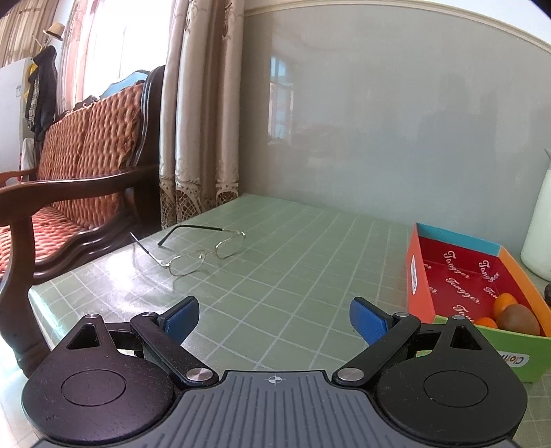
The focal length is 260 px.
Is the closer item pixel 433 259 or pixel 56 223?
pixel 433 259

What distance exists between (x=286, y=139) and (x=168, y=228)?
1.208ft

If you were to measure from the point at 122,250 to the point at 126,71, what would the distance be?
3.598 feet

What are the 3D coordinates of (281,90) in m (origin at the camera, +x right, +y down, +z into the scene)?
(0.016, -0.370, 0.571)

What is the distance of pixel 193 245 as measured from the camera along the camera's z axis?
364mm

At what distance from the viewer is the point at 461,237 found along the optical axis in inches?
12.93

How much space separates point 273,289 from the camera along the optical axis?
28.1 centimetres

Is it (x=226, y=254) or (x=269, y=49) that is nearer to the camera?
(x=226, y=254)

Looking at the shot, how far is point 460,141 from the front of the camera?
1.376 ft

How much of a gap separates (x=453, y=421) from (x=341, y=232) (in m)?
0.424

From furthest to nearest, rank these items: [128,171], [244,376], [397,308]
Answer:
[128,171] > [397,308] > [244,376]

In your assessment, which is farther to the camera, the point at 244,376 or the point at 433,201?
the point at 433,201

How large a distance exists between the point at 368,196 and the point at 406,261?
24.2 cm

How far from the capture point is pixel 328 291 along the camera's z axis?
0.285 metres

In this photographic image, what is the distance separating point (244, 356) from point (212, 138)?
575 mm

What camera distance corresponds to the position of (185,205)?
2.026ft

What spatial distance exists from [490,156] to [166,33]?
86.3cm

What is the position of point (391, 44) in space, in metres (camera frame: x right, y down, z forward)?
(0.260, -0.435, 0.413)

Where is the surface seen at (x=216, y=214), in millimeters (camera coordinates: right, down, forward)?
(-115, -46, 493)

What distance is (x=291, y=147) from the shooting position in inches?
24.04

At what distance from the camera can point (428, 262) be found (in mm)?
358

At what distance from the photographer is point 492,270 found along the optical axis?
307 millimetres

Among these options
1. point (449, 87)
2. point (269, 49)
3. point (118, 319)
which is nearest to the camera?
point (118, 319)
